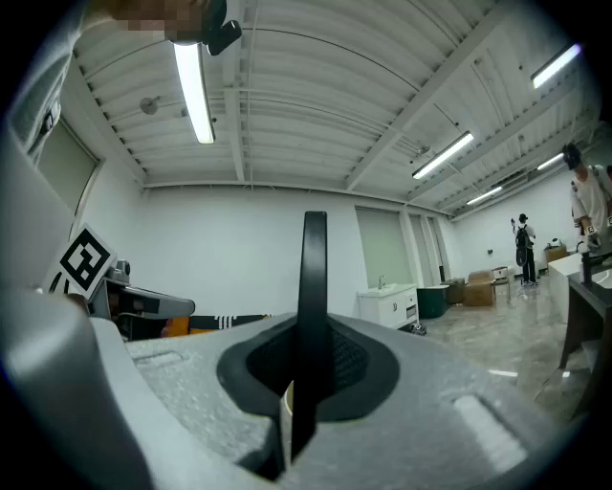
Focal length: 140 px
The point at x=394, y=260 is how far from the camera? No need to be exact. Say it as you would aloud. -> three hundred seven centimetres
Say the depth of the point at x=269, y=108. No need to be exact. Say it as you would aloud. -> one hundred thirty centimetres
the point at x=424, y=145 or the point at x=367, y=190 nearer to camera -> the point at x=424, y=145
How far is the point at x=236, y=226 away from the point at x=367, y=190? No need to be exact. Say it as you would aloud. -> two hundred sixty-six centimetres
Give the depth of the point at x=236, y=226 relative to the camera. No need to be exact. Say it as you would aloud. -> two hundred eighteen centimetres
